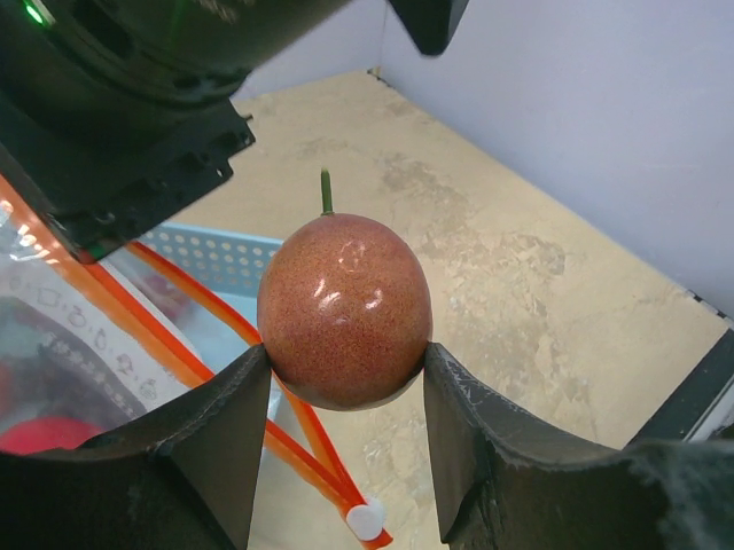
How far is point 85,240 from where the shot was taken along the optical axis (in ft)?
0.426

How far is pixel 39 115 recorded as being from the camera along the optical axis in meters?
0.114

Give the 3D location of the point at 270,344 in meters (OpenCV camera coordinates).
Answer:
(-0.030, 0.019, 0.132)

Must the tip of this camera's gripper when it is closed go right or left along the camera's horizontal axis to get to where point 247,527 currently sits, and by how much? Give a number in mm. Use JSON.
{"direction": "left", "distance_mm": 24}

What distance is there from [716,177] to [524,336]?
0.287 m

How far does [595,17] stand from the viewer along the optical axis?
1.711 feet

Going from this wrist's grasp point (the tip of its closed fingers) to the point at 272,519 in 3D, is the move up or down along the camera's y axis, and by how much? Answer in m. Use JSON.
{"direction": "down", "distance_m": 0.156}

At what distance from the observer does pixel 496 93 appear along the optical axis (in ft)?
2.205

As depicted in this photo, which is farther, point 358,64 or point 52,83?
point 358,64

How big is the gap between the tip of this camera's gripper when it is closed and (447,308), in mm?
341

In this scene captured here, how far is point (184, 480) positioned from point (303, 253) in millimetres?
70

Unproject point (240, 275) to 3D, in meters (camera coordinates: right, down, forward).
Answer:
(-0.130, -0.003, 0.437)

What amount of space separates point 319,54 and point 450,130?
0.869ft

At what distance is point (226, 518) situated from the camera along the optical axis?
96 millimetres

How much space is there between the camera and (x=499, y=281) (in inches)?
20.13

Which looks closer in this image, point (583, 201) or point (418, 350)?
point (418, 350)

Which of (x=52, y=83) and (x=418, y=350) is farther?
(x=418, y=350)

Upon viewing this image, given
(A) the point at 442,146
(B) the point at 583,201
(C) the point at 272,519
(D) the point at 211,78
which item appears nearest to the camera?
(D) the point at 211,78

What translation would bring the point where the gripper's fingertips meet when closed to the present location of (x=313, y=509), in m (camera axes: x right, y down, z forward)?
(-0.037, 0.151, 0.191)

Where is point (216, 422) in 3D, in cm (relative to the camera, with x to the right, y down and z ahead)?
(-3.1, 2.9, 8.9)

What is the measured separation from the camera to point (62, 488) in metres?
0.045

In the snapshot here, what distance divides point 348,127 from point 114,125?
61.0 cm

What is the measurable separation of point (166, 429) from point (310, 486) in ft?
0.993

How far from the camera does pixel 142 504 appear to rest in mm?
60

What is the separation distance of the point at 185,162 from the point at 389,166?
505 millimetres

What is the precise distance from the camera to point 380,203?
58.1cm

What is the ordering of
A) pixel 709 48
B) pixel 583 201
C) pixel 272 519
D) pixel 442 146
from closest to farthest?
pixel 272 519, pixel 709 48, pixel 583 201, pixel 442 146
